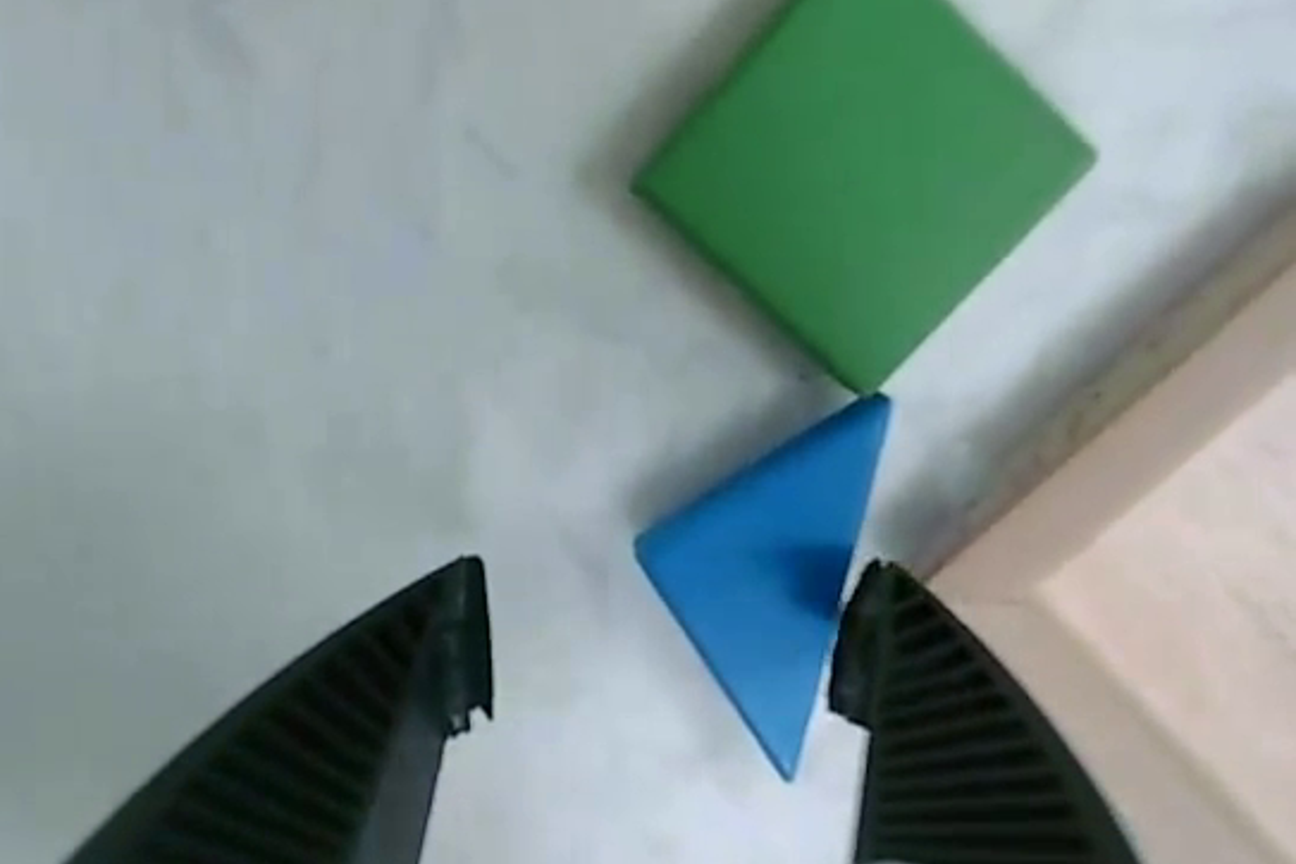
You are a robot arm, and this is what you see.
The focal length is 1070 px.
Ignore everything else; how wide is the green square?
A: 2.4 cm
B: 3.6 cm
B
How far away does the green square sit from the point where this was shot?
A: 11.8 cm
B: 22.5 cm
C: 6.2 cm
A
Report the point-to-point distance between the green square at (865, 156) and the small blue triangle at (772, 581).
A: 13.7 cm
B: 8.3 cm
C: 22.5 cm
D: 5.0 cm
D
